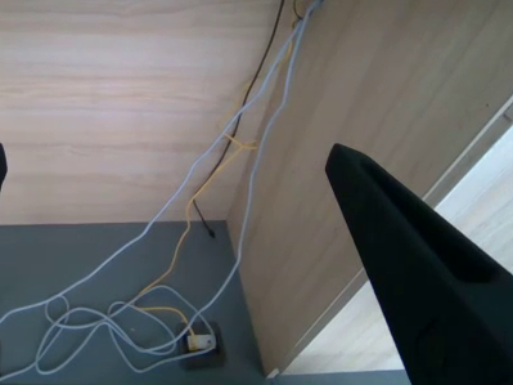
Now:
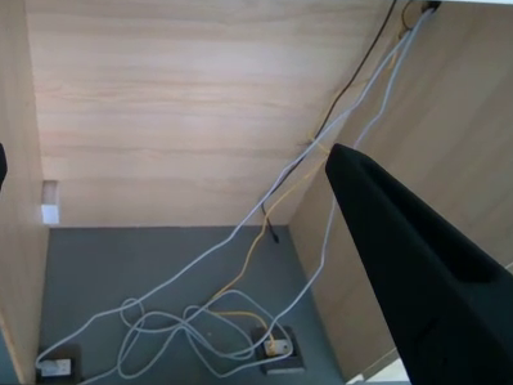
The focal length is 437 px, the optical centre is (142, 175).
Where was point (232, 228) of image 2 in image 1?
[168, 224]
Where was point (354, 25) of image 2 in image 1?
[253, 15]
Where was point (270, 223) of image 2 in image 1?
[204, 218]
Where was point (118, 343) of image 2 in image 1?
[40, 337]
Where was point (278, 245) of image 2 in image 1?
[213, 240]
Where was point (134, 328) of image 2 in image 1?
[56, 325]
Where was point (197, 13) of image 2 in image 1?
[88, 6]
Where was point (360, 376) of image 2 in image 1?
[277, 370]
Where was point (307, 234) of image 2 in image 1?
[239, 230]
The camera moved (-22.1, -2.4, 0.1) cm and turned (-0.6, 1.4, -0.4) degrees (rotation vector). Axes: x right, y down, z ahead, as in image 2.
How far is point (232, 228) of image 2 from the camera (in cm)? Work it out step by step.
Match in image 1: (168, 224)
Lens distortion: small
Without the rotation = (168, 224) rotated by (0.6, -1.4, 0.4) degrees = (157, 219)
Disparity in x = 157 - 232 = -75 px
Pixels from centre = 157 - 142 = 15 px
Depth = (focal length * move right - pixels from centre * move ahead) / disparity = (437 * (-22.1) - 15 * 0.1) / (-75) = (-9657.7 - 1.5) / (-75) = -9659.2 / (-75) = 128.8 cm
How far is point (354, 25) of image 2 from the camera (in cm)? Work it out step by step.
Match in image 1: (253, 15)
Lens distortion: small
Without the rotation = (253, 15) rotated by (0.6, -1.4, 0.4) degrees = (243, 11)
Disparity in x = 243 - 354 = -111 px
Pixels from centre = 243 - 142 = 101 px
Depth = (focal length * move right - pixels from centre * move ahead) / disparity = (437 * (-22.1) - 101 * 0.1) / (-111) = (-9657.7 - 10.1) / (-111) = -9667.8 / (-111) = 87.1 cm
